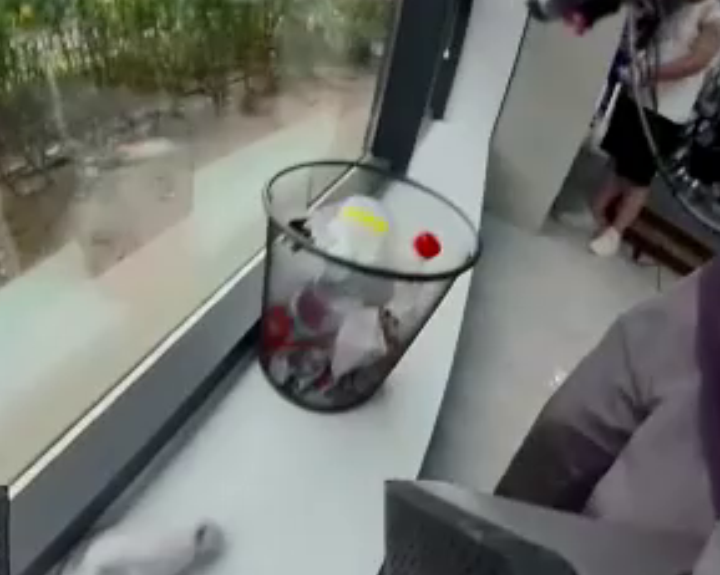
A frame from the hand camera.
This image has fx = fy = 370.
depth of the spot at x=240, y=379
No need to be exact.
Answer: 45cm.
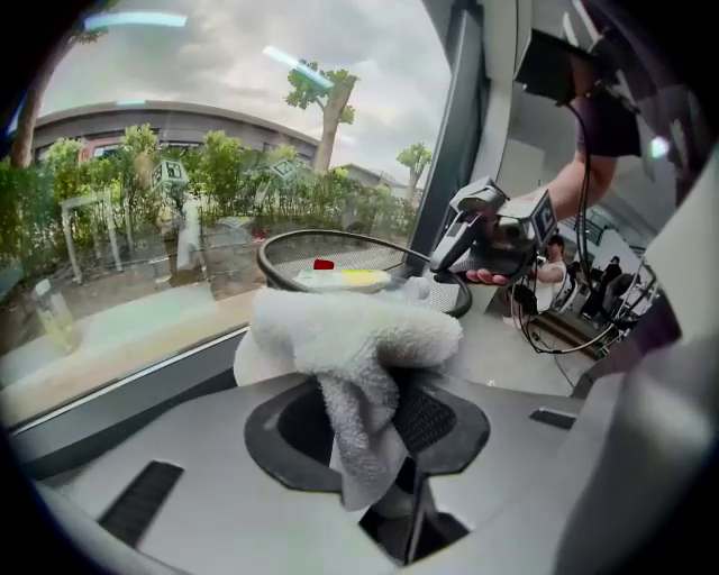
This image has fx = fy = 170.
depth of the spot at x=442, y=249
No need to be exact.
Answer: 21cm.
